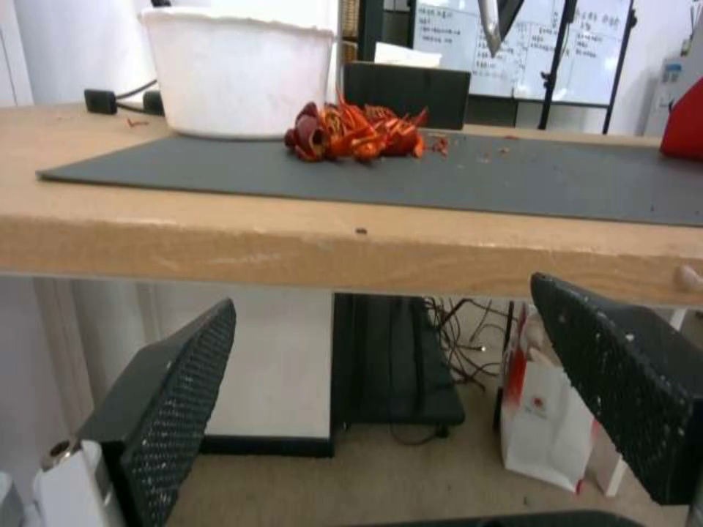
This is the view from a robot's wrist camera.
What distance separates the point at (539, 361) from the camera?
The point at (539, 361) is at a depth of 964 mm.
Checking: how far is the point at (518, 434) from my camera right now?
Along the camera's viewing axis, the point at (518, 434) is 1028 mm out.
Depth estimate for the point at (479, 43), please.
The distance from the camera to the point at (479, 43) is 2367 mm.
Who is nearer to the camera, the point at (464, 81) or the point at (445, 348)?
Between the point at (464, 81) and the point at (445, 348), the one that comes first in depth is the point at (464, 81).
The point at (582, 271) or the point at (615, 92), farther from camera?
In terms of distance to the camera, between the point at (582, 271) and the point at (615, 92) the larger belongs to the point at (615, 92).
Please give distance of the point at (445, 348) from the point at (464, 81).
Straight-line distance, the point at (445, 348) to the point at (464, 81): 1040 mm.
